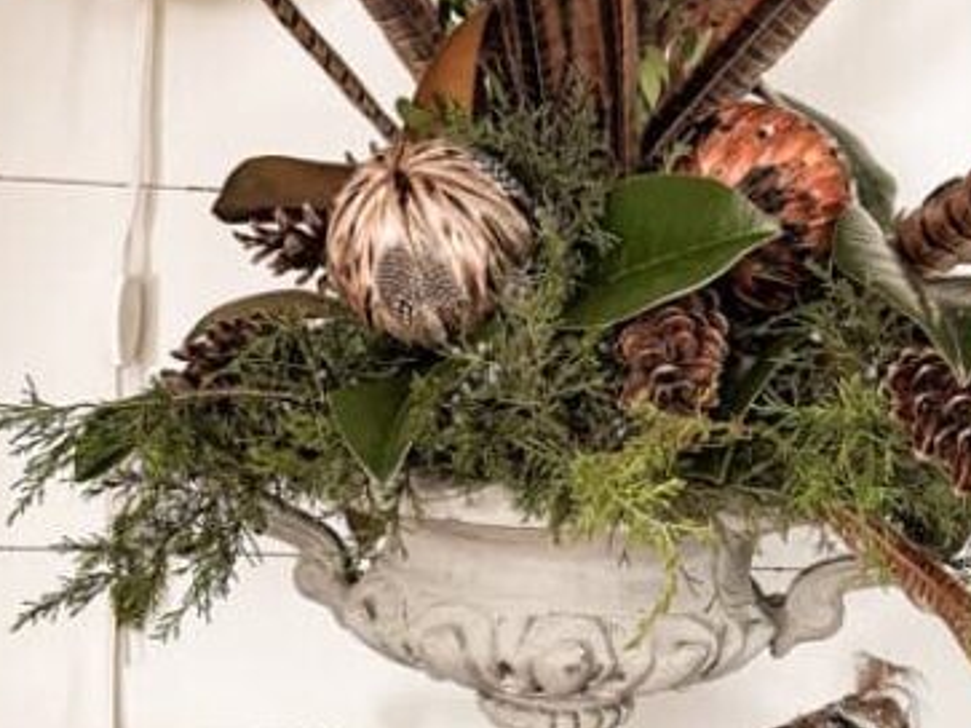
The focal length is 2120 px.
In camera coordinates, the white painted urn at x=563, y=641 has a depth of 45 in.
